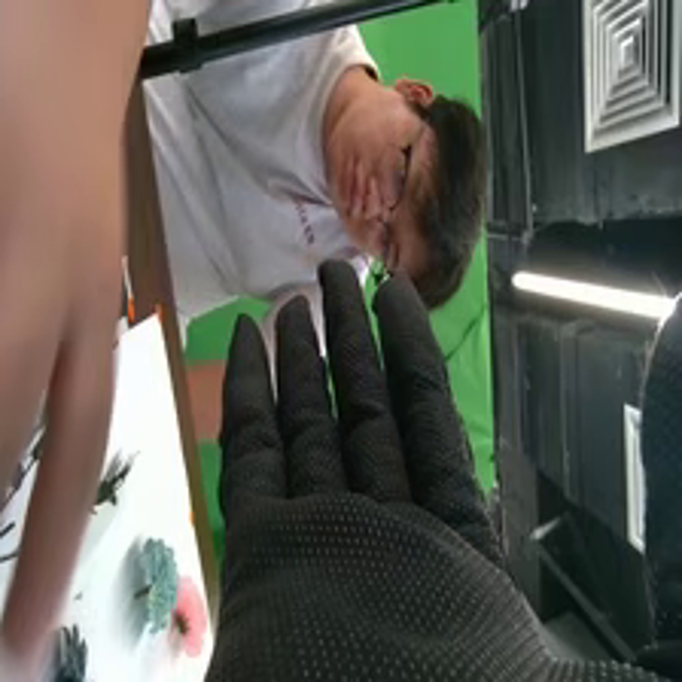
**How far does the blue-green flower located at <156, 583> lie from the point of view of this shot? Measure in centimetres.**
Approximately 28.6 centimetres

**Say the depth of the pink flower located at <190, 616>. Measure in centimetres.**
Approximately 35.6 centimetres

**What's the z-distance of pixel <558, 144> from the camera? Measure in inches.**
Approximately 82.5 inches

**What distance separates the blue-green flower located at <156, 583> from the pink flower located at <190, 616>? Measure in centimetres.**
Approximately 8.5 centimetres

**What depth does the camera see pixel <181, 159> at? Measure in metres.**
Approximately 0.612 metres

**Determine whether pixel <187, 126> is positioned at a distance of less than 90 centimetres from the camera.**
Yes

